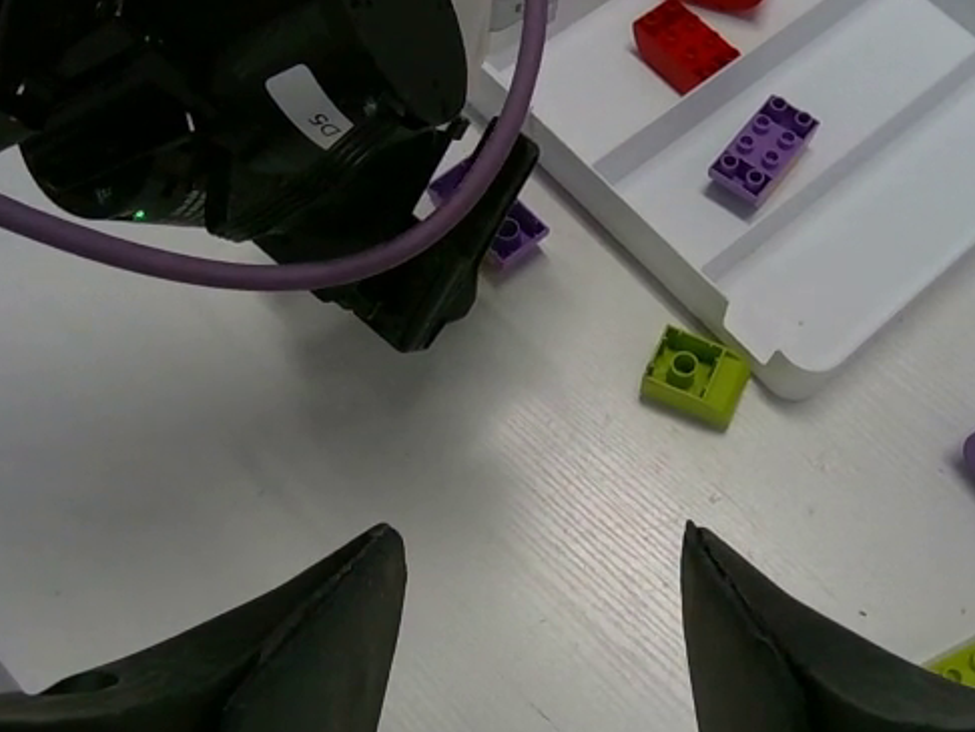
### If the purple brick at (749, 169) were shoved to the right across the picture, would it head toward the edge or the middle?
The edge.

### If you were moving the purple brick at (749, 169) instead, would you move it right or left, as the camera sees it, to put it dead centre?
Left.

